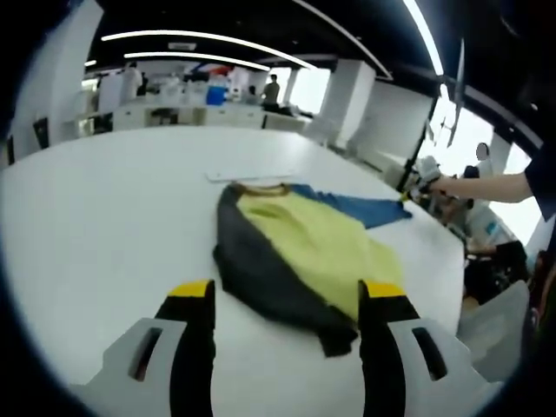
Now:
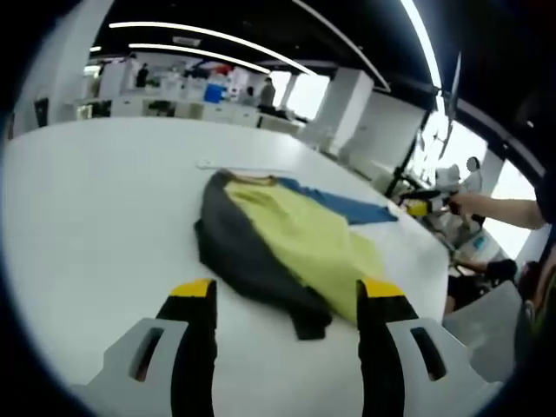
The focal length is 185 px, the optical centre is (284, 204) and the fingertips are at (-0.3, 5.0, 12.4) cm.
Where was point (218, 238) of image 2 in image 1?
[237, 263]
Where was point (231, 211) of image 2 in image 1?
[247, 230]
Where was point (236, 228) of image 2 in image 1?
[254, 249]
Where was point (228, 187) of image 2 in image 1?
[241, 202]
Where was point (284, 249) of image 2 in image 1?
[303, 266]
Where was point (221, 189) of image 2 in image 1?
[235, 206]
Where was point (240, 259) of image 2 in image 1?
[261, 283]
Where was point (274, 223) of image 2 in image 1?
[291, 238]
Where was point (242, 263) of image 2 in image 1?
[263, 285]
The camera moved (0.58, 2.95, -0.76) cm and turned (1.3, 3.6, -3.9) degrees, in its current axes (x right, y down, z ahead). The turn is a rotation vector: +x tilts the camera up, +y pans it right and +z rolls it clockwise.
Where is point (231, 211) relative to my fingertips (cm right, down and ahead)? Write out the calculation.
Match in image 1: (247, 230)
Lens distortion: small
Corrected for the turn = (247, 230) rotated by (-1.3, -3.6, 3.9) degrees = (233, 232)
Parallax in y = 232 - 211 = 21 px
Pixels from centre = 232 - 204 = 28 px
Depth = (focal length · move down - pixels from centre · move ahead) / parallax = (185 · 2.95 - 28 · (-0.76)) / 21 = (545.75 - (-21.28)) / 21 = 567.03 / 21 = 27.0 cm
Right of the camera ≈ -8.0 cm
Down from the camera ≈ 1.0 cm
Offset = (right, down, depth) - fingertips = (-8.0, 1.0, 27.0) - (-0.3, 5.0, 12.4) = (-7.7, -4.0, 14.6) cm
Between the fingers? no
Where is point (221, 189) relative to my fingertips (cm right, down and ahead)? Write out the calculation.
Match in image 1: (235, 206)
Lens distortion: small
Corrected for the turn = (235, 206) rotated by (-1.3, -3.6, 3.9) degrees = (222, 206)
Parallax in y = 206 - 189 = 17 px
Pixels from centre = 206 - 204 = 2 px
Depth = (focal length · move down - pixels from centre · move ahead) / parallax = (185 · 2.95 - 2 · (-0.76)) / 17 = (545.75 - (-1.52)) / 17 = 547.27 / 17 = 32.2 cm
Right of the camera ≈ -11.4 cm
Down from the camera ≈ -2.7 cm
Offset = (right, down, depth) - fingertips = (-11.4, -2.7, 32.2) - (-0.3, 5.0, 12.4) = (-11.1, -7.7, 19.8) cm
Between the fingers? no
